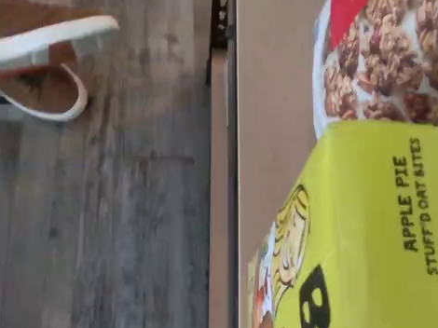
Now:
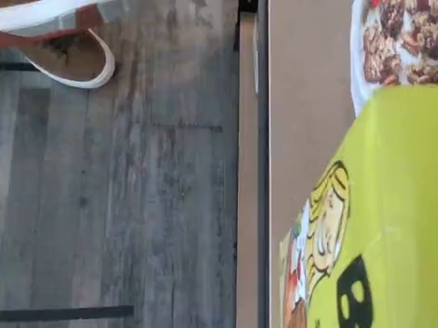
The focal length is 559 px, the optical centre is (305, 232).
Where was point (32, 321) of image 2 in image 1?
out of view
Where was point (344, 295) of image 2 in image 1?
[305, 302]
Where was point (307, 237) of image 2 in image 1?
[274, 254]
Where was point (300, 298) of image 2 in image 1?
[267, 311]
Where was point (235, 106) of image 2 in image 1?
[206, 138]
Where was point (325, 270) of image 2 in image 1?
[289, 282]
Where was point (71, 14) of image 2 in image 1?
[44, 50]
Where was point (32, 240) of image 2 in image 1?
[1, 272]
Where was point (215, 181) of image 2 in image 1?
[187, 211]
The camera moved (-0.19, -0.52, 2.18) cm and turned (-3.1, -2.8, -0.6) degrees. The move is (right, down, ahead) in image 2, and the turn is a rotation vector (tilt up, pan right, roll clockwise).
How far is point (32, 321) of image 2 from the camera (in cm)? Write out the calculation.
Same point in image 1: out of view, so can't triangulate
Depth ~ 93.6 cm
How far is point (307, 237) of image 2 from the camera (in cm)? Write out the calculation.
Same point in image 1: (274, 254)
Lens distortion: small
Without the rotation = (274, 254) rotated by (3.1, 2.8, 0.6) degrees = (301, 224)
Shift in y = 224 - 237 = -13 px
Pixels from centre = 224 - 232 = -8 px
Depth = (focal length * move down - pixels from centre * move ahead) / shift = (559 * (-0.52) - (-8) * 2.18) / (-13) = (-290.68 - (-17.44)) / (-13) = -273.24 / (-13) = 21.0 cm
